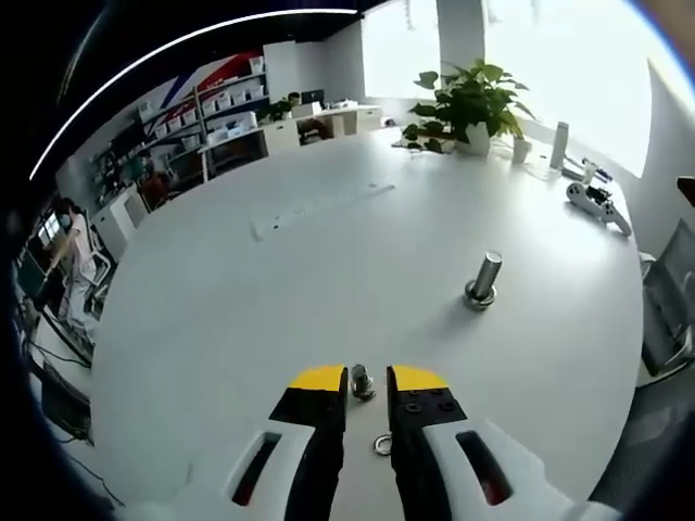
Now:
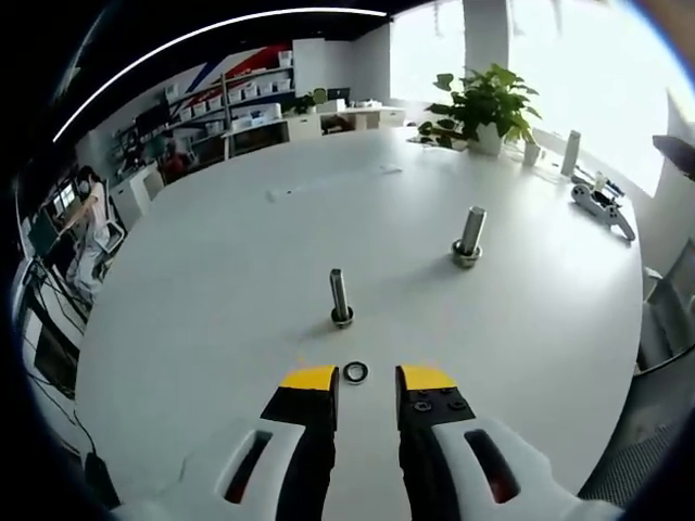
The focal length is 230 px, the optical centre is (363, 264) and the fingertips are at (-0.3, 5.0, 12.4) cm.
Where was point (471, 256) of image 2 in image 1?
[486, 301]
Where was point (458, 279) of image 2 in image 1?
[476, 325]
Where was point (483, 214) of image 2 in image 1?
[501, 261]
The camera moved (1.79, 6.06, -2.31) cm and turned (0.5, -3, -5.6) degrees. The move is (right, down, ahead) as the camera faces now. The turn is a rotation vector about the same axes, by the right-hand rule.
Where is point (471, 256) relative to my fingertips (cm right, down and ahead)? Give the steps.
Match in image 1: (486, 301)
Lens distortion: too large to triangulate
Depth by eye ≈ 24.3 cm
Right of the camera ≈ 12.5 cm
Down from the camera ≈ -0.9 cm
Offset = (right, down, depth) − fingertips = (12.5, -0.9, 24.3) − (-0.3, 5.0, 12.4) = (12.8, -5.9, 11.9) cm
Would closing now pinch that exact spot? no
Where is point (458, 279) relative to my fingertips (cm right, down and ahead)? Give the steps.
Match in image 1: (476, 325)
Lens distortion: too large to triangulate
Depth by eye ≈ 23.8 cm
Right of the camera ≈ 10.6 cm
Down from the camera ≈ 1.7 cm
Offset = (right, down, depth) − fingertips = (10.6, 1.7, 23.8) − (-0.3, 5.0, 12.4) = (10.9, -3.3, 11.4) cm
Would closing now pinch that exact spot? no
